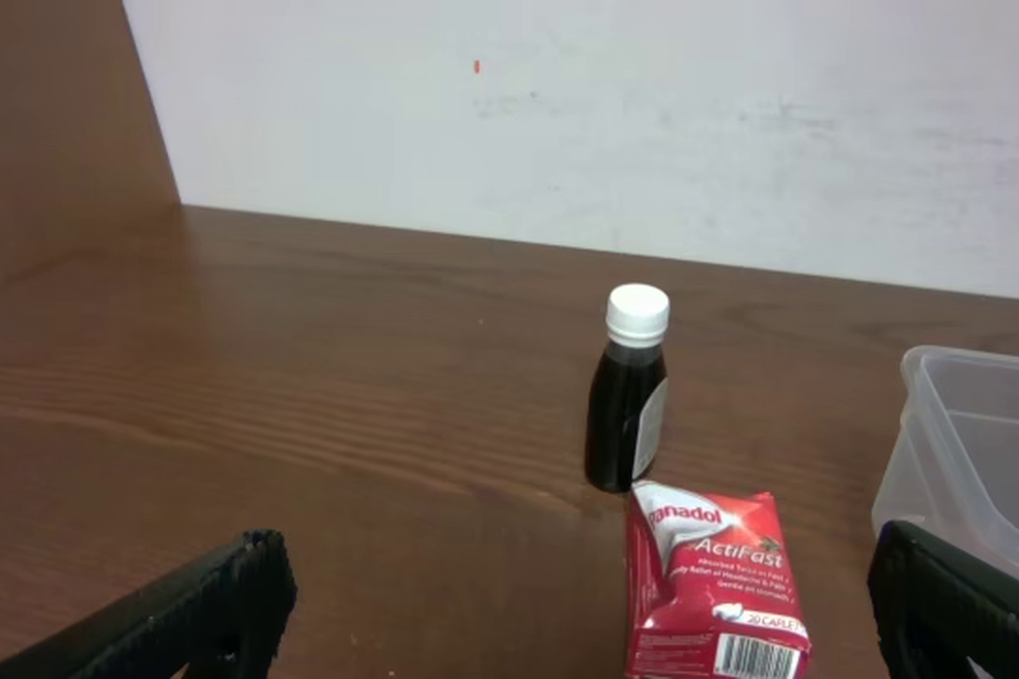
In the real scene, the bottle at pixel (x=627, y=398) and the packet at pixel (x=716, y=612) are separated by 4.3 inches, point to point.
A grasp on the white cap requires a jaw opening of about 1.1 inches.
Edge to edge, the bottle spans 1.4 inches.
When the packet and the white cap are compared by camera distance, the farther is the white cap.
